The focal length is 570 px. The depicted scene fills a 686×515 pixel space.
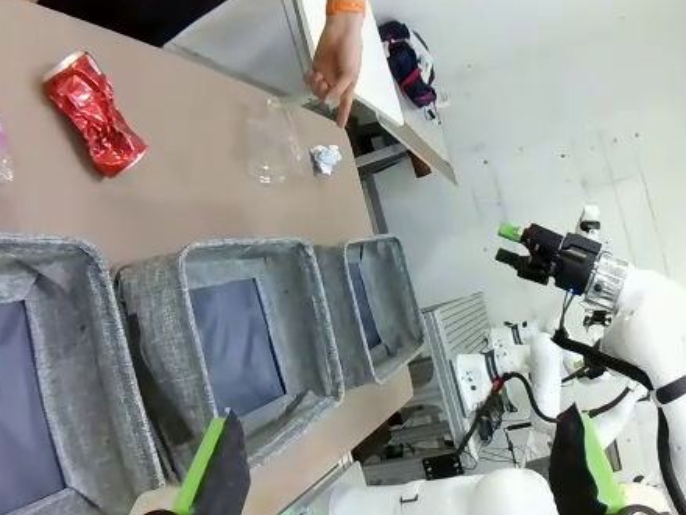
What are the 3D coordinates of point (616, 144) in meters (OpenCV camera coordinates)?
(1.774, -0.753, 3.343)

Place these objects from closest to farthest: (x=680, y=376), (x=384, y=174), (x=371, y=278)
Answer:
1. (x=680, y=376)
2. (x=371, y=278)
3. (x=384, y=174)

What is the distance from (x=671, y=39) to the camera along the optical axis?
10.267 ft

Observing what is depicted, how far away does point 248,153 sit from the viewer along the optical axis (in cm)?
81.1

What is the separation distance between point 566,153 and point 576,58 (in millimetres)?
663

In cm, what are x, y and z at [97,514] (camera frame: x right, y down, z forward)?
(-20.4, 20.7, 40.0)

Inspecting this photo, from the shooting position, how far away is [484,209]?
369.1 cm

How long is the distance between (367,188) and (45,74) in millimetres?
3444

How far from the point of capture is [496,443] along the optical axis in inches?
90.52

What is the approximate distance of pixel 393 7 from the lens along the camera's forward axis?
2.722 m

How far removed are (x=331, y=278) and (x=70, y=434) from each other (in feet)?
1.539

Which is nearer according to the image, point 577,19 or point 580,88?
point 577,19

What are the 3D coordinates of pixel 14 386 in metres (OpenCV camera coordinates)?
(-0.256, 0.097, 0.380)

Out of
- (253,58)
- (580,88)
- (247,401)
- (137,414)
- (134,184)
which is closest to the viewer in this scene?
(137,414)

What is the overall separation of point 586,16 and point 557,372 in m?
2.355

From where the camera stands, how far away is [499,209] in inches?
143.84

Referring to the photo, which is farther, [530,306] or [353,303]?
[530,306]

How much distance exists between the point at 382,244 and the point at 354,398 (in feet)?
1.005

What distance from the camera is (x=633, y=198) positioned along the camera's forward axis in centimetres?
331.7

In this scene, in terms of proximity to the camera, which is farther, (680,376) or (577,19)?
(577,19)

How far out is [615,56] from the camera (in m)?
3.299

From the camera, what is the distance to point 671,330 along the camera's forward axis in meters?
0.744

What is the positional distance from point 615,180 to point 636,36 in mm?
1010
